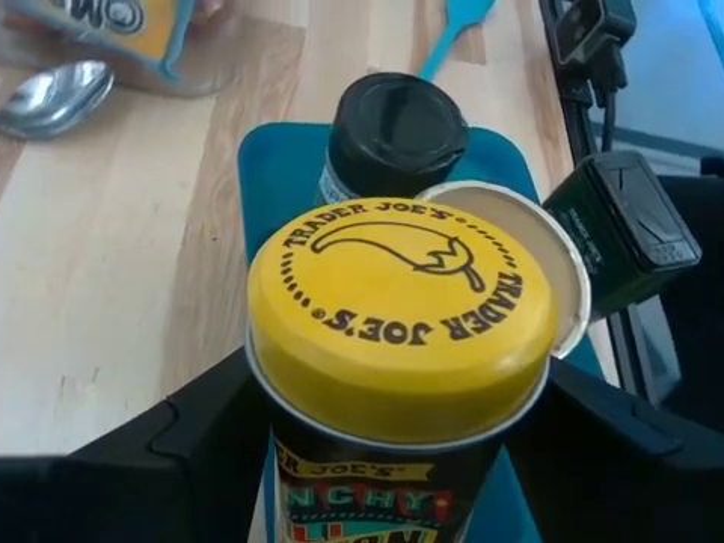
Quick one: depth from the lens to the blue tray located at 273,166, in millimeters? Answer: 216
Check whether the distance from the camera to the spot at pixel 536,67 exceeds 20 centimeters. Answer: yes
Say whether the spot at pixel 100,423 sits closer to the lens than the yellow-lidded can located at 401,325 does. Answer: no
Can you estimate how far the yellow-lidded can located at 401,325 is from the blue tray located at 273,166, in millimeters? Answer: 166
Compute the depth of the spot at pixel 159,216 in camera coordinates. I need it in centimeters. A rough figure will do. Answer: 24
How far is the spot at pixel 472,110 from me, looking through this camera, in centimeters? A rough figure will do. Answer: 33
